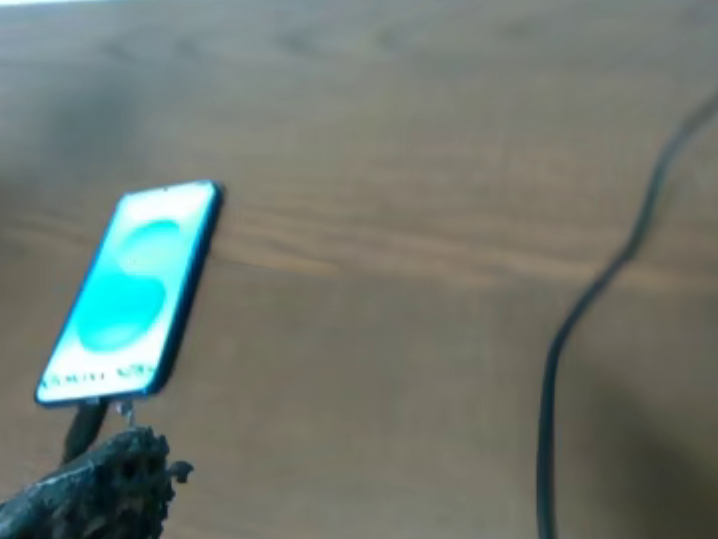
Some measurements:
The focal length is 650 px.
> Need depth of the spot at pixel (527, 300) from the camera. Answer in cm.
About 33.3 cm.
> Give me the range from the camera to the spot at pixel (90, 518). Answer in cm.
8.8 cm.
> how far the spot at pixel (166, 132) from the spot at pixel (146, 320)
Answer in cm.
Somewhere around 19.3 cm.
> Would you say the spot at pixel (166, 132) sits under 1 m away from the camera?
yes
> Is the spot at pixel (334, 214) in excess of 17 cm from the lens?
yes
